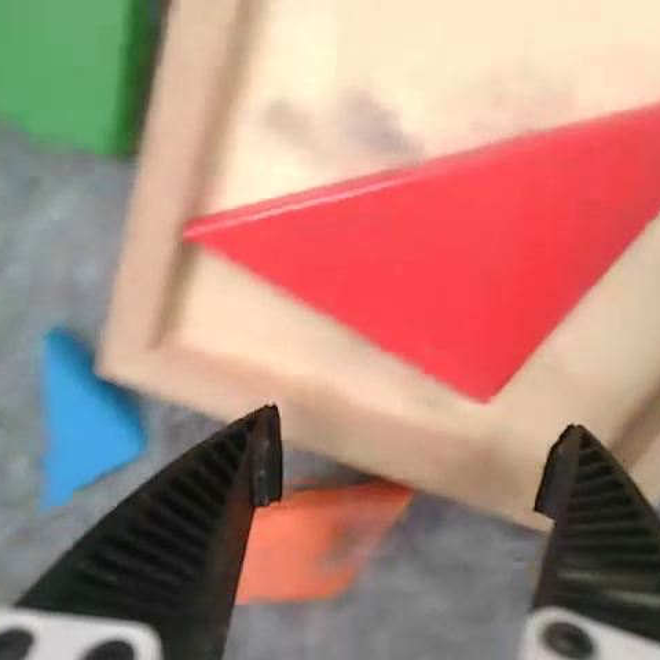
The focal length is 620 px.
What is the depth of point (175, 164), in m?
0.114
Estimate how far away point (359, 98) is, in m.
0.111
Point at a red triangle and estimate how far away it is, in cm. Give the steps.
Pixel: (479, 275)
Endpoints: (466, 151), (520, 366)
Size in the image = √((520 − 466)² + (366 − 151)²) = 222 px
Actual size ≈ 4.5 cm
Depth = focal length × actual size / size in the image = 620 × 4.5 / 222 = 12.6 cm
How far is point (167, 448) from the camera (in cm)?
15.4
